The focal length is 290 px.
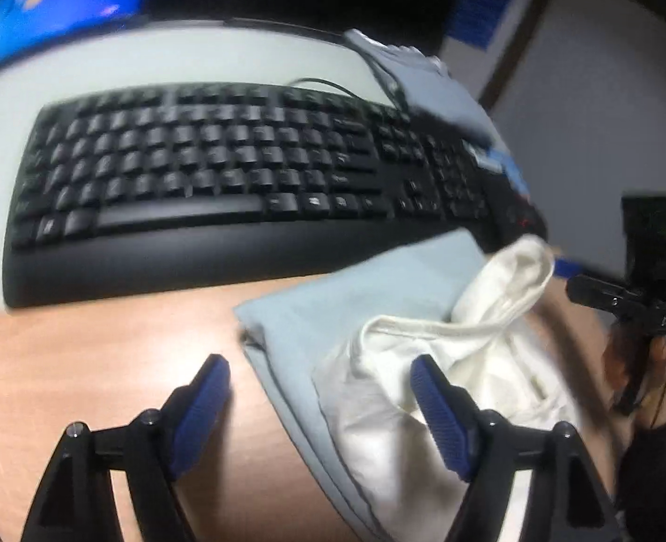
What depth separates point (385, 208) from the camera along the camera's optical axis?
218 mm

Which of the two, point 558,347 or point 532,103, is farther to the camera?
point 532,103

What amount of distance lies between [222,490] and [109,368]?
0.282 ft

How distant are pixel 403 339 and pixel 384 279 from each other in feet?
0.149

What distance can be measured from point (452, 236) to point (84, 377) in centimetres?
27.6

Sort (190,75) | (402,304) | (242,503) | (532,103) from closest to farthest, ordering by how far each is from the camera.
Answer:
(242,503) < (402,304) < (190,75) < (532,103)

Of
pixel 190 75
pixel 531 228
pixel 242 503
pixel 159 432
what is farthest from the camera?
pixel 531 228

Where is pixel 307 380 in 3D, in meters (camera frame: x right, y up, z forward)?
(-0.012, -0.053, 0.133)

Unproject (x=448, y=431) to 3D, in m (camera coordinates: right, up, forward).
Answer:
(0.038, -0.051, 0.077)

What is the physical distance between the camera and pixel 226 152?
0.561 feet

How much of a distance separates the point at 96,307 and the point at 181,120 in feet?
0.452

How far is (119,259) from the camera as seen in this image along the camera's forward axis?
135mm

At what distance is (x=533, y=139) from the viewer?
1.124 metres

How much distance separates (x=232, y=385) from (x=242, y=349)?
0.022 meters

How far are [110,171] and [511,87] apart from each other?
1832 mm

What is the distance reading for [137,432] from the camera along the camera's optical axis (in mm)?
57

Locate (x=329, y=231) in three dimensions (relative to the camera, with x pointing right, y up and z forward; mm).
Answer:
(-3, 27, 198)

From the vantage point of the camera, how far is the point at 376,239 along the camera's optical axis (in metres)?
0.216

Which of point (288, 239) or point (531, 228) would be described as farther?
point (531, 228)

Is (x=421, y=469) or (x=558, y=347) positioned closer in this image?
(x=421, y=469)

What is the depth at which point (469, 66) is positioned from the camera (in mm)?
1372

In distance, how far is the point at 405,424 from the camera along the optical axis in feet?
0.380

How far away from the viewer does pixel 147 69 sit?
0.197m
